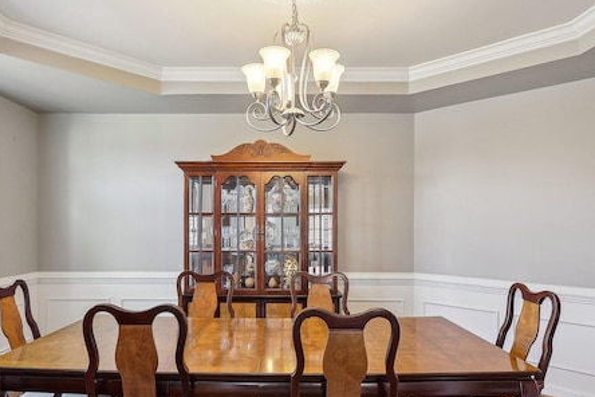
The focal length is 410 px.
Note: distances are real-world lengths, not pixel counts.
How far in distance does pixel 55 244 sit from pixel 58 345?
7.61 ft

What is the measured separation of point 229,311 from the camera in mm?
2864

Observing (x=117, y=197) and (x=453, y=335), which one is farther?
(x=117, y=197)

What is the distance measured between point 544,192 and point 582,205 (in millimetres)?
273

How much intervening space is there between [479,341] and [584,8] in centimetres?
215

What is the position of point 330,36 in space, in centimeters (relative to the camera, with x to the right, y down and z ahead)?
(22, -113, 300)

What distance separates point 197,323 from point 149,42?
205 centimetres

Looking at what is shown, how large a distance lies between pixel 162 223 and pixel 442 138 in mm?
2824

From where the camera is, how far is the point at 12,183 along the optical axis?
11.8ft

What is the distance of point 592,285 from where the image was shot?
10.5 feet

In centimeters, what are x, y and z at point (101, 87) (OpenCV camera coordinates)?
(-161, -90, 333)

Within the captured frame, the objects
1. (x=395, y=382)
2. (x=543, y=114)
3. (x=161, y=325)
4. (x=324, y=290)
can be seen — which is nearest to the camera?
(x=395, y=382)

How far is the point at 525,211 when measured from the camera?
356cm

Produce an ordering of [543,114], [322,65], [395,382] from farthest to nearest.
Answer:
[543,114], [322,65], [395,382]

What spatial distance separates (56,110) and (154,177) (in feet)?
3.70

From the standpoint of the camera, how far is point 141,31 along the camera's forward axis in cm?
287

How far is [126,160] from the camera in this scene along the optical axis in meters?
4.03

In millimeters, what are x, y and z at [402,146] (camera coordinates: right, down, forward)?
(1021, -494, 4140)

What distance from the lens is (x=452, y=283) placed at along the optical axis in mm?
3830

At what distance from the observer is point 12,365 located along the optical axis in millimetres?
1664

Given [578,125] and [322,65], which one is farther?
[578,125]

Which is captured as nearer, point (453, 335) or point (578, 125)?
point (453, 335)

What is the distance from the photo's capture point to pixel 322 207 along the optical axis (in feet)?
12.5
